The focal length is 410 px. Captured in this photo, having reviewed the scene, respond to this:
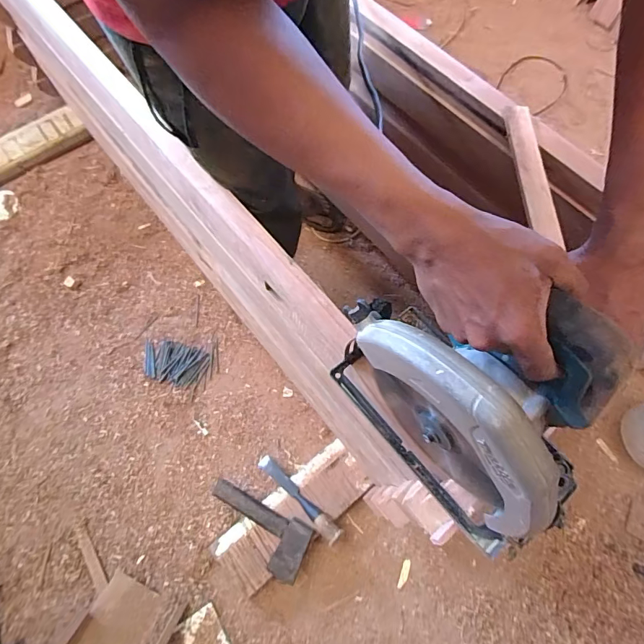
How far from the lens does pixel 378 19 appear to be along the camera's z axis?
70.2cm

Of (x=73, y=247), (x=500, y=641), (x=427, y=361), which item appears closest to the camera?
(x=427, y=361)

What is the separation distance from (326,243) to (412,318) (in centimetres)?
85.2

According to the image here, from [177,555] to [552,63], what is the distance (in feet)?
7.28

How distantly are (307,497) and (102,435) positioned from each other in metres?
0.56

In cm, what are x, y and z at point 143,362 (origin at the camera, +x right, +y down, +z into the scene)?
(-50.1, 11.4, 116.0)

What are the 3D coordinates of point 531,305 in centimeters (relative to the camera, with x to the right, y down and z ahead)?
(13.0, -1.0, 25.6)

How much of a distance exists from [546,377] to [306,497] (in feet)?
2.62

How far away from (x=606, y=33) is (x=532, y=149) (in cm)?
179.8

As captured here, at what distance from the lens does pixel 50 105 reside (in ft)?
5.11

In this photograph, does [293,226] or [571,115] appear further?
[571,115]

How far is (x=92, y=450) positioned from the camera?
1.07 meters

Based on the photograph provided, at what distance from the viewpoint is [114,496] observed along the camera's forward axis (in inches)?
40.11

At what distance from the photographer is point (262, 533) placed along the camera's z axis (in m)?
0.94

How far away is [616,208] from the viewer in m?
0.30

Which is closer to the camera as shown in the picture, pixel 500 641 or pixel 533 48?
pixel 500 641

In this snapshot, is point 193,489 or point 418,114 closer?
point 418,114

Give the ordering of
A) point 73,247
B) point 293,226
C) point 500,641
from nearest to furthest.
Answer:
point 293,226, point 500,641, point 73,247

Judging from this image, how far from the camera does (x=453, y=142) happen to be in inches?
27.66

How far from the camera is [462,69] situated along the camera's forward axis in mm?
661

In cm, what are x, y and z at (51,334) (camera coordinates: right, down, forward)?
(-79.5, 3.7, 121.5)

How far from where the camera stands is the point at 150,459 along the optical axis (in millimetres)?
1055

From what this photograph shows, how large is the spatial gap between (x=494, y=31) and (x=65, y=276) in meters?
1.99
